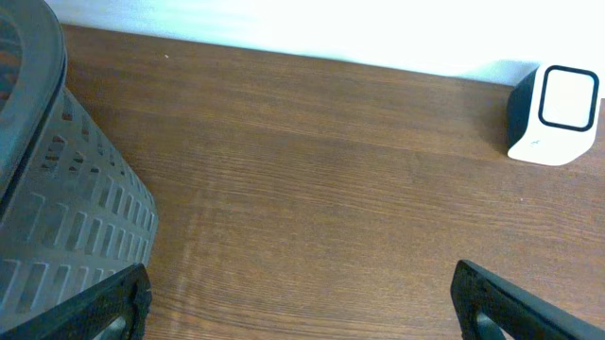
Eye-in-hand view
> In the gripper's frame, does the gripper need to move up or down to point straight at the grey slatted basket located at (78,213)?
Move down.
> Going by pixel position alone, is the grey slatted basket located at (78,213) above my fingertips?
Yes.
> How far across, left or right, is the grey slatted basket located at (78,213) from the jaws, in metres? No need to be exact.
0.16 metres left, roughly.
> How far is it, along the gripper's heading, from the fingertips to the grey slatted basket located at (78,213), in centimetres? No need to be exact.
About 11 centimetres.
